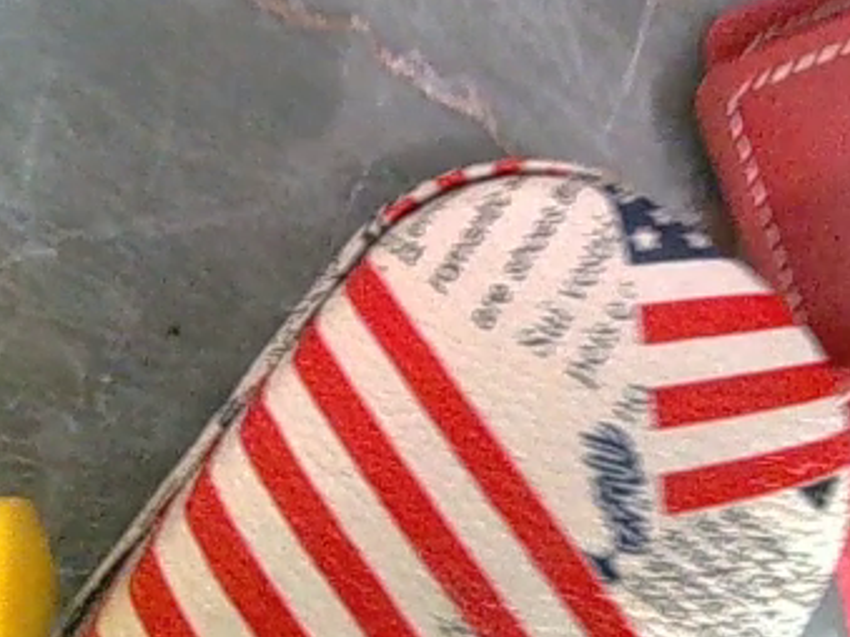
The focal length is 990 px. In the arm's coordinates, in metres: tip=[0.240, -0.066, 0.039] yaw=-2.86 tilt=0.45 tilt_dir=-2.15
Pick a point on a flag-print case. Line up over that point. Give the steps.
Flag-print case: pixel (460, 482)
Where the gripper would land: (531, 573)
Error right in the image ~ -0.006 m
Error up in the image ~ 0.010 m
Image right, in the arm's axes = (cos(yaw), sin(yaw)) = (cos(-2.86), sin(-2.86)) = (-0.961, -0.278)
Image up, in the arm's axes = (-sin(yaw), cos(yaw)) = (0.278, -0.961)
Move = error right * image right + error up * image up = -0.006 * (-0.961, -0.278) + 0.010 * (0.278, -0.961) = (0.009, -0.008) m
Goal = tip + move = (0.240, -0.066) + (0.009, -0.008) = (0.249, -0.074) m
Length of the move = sqrt(0.009**2 + (-0.008)**2) = 0.012 m
Already lined up (within 0.02 m)? 0.012 < 0.02, so yes
